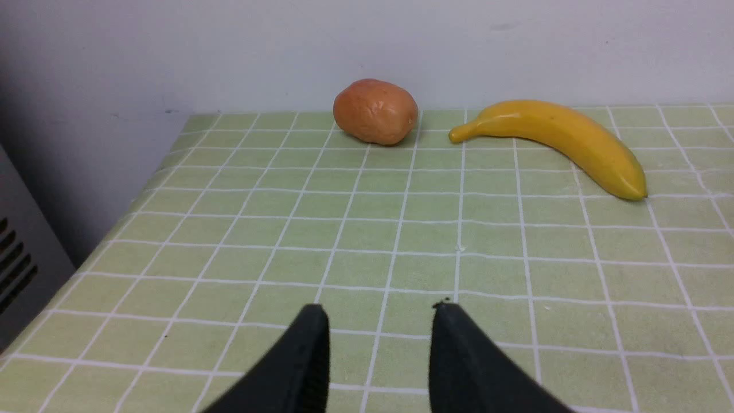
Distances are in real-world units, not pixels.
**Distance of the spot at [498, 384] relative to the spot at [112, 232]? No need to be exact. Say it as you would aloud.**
Seventeen inches.

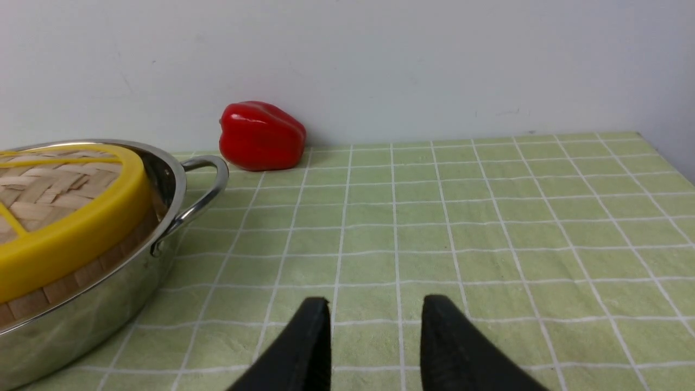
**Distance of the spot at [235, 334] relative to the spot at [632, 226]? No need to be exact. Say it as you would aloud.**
Twelve inches.

